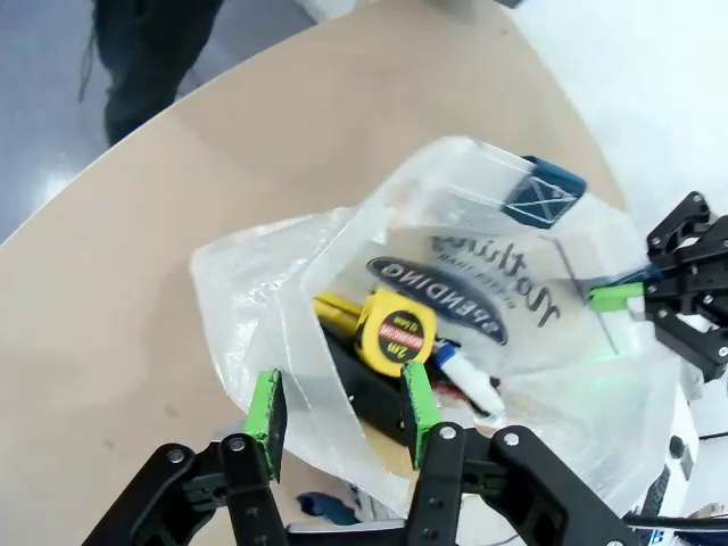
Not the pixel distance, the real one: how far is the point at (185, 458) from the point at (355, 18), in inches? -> 20.2 inches.
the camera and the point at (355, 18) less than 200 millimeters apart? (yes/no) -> No.
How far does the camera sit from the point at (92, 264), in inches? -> 10.7 inches.
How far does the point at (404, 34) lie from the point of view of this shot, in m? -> 0.484 meters.
